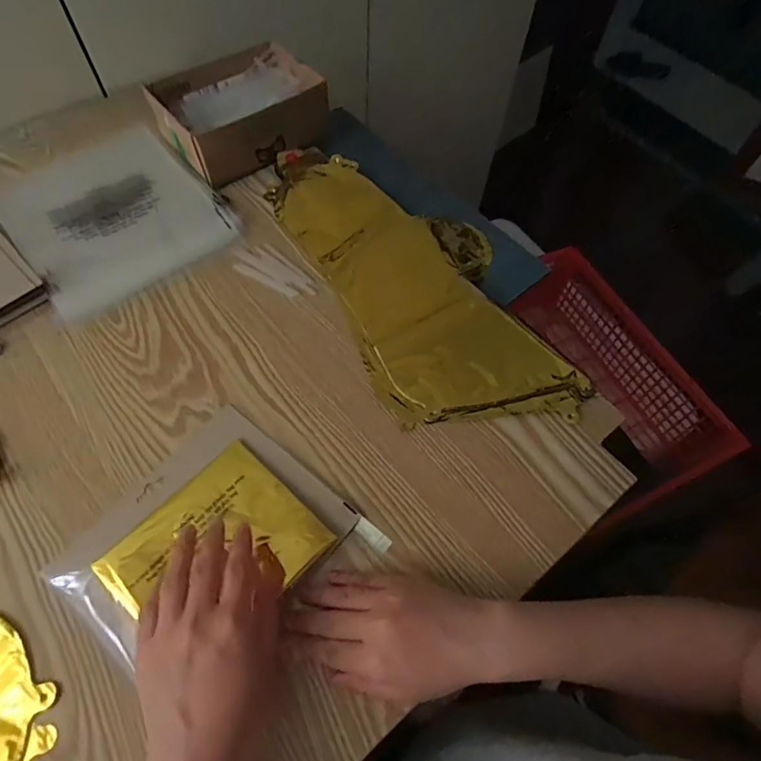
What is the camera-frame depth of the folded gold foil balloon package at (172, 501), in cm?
38.2
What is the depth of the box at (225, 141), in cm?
60.4
